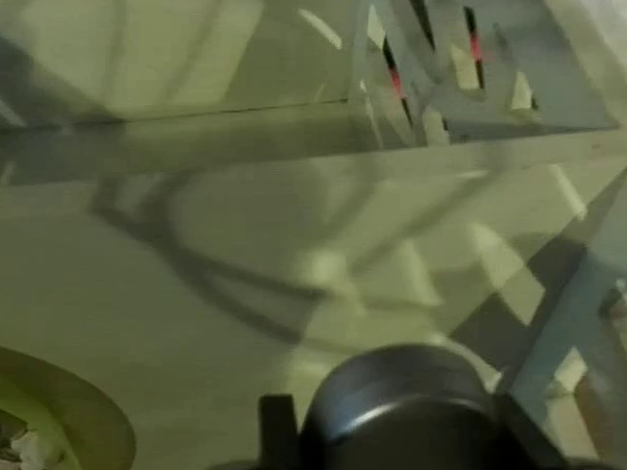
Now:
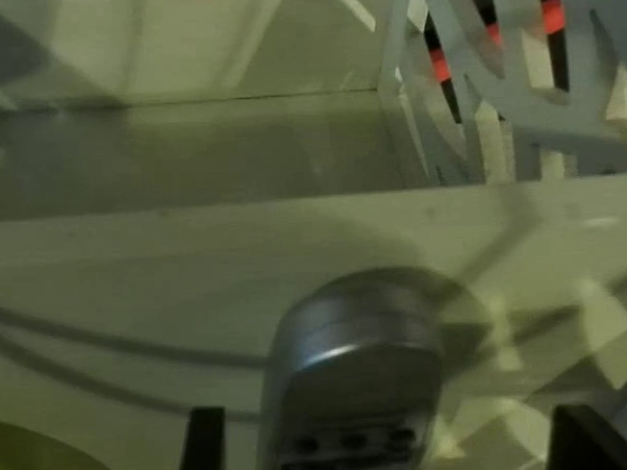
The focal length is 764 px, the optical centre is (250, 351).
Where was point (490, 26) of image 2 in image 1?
[430, 41]
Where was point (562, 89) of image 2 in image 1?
[481, 88]
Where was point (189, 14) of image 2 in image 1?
[176, 37]
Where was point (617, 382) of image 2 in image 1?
[524, 319]
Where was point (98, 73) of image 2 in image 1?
[97, 92]
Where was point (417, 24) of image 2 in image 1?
[376, 42]
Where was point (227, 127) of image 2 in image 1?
[213, 137]
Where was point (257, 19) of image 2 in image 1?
[237, 40]
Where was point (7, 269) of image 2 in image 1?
[37, 220]
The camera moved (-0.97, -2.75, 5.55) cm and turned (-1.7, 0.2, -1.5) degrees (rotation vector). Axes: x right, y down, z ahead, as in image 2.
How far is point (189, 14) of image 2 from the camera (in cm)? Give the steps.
In image 1: (176, 37)
Lens distortion: small
With the camera's turn undone = (176, 37) rotated by (1.7, -0.2, 1.5) degrees = (181, 8)
Disparity in x = 181 - 189 = -8 px, too small to triangulate
Estimated depth ≈ 46.0 cm
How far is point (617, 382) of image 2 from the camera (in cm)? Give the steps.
In image 1: (524, 319)
Lens distortion: small
With the camera's turn undone = (524, 319) rotated by (1.7, -0.2, 1.5) degrees = (522, 303)
Disparity in x = 522 - 617 = -95 px
Pixels from centre = 522 - 250 = 272 px
Depth = (focal length * move right - pixels from centre * move ahead) / disparity = (764 * (-0.97) - 272 * 5.55) / (-95) = (-741.08 - 1509.6) / (-95) = -2250.68 / (-95) = 23.7 cm
